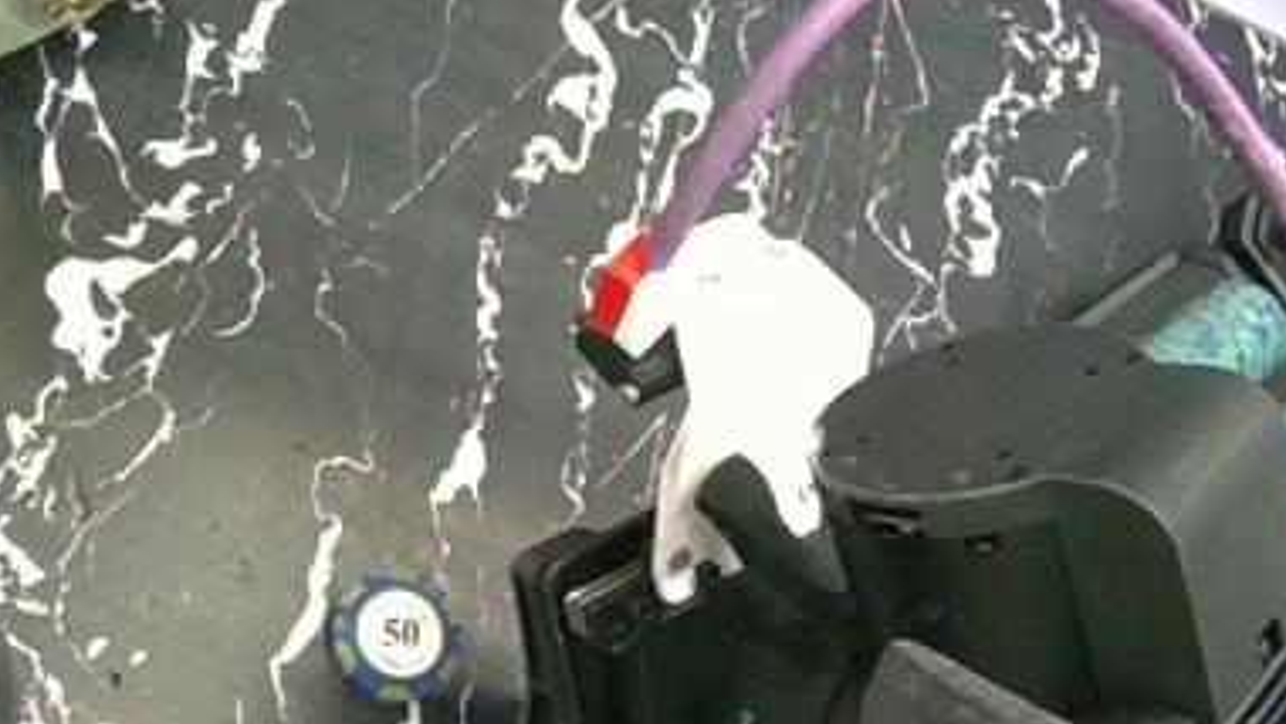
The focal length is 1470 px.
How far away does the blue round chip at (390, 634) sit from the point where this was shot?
0.432 m

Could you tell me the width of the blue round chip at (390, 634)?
0.037 m

